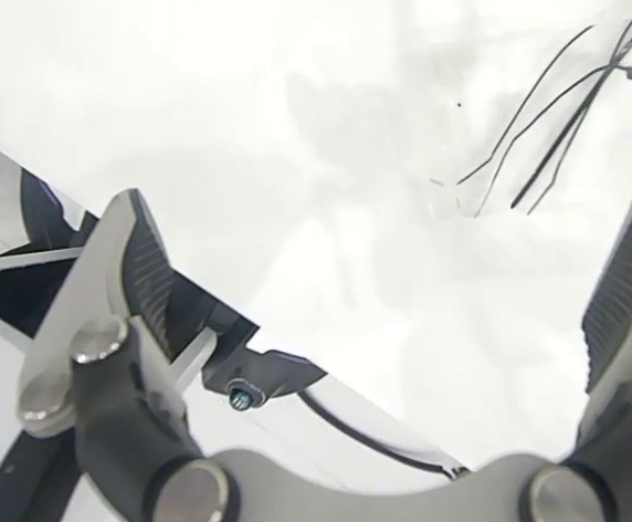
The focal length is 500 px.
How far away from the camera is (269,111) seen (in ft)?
0.736

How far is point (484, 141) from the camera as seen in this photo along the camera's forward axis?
196 mm

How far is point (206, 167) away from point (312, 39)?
0.091m

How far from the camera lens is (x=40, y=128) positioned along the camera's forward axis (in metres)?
0.279

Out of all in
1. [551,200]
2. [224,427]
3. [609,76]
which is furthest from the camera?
[224,427]

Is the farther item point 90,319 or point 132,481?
point 90,319

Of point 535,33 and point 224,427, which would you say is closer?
point 535,33

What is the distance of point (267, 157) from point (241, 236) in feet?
0.171

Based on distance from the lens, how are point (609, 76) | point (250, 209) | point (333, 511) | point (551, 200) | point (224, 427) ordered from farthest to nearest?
1. point (224, 427)
2. point (250, 209)
3. point (551, 200)
4. point (609, 76)
5. point (333, 511)

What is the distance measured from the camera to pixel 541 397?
10.45 inches

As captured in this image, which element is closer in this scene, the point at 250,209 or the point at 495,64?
the point at 495,64

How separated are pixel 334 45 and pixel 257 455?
0.170m

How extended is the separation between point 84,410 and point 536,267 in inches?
7.65

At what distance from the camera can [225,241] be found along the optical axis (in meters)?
0.281

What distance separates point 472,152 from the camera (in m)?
0.201

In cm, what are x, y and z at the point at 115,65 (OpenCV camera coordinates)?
(-9.6, -9.6, 23.9)

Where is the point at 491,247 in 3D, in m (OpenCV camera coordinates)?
(0.082, -0.008, 0.224)

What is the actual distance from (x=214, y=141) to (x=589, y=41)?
174mm

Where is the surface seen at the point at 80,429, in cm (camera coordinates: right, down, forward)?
(-3.3, 2.2, 8.2)

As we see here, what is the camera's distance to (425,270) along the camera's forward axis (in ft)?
0.803

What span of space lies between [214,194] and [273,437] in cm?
142.7

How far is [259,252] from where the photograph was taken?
0.907 ft

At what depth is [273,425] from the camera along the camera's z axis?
1562 millimetres
